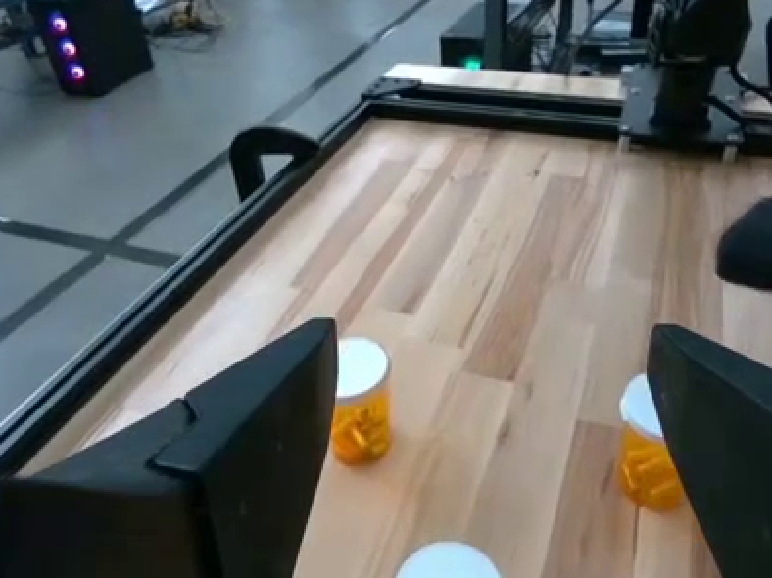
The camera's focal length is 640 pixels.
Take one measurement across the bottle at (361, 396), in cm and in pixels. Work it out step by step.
True span ≈ 7.6 cm
Edge pixels: (361, 337), (361, 463)
Span in pixels = 463 - 337 = 126 px
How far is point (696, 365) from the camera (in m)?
0.09
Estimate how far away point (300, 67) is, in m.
3.35
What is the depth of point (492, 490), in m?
0.36
